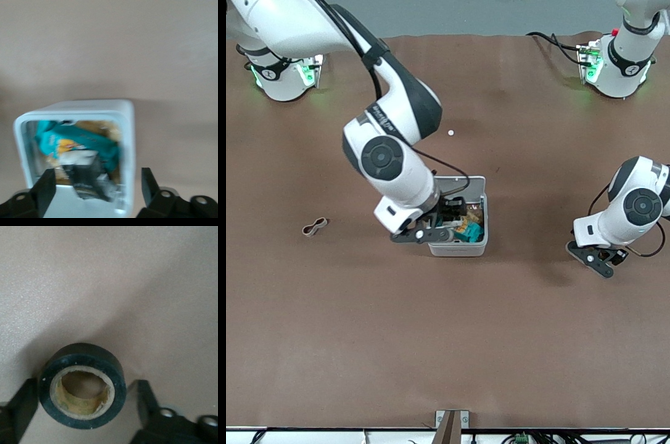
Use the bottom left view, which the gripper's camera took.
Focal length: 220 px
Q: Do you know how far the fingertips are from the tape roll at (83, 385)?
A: 0.022 meters
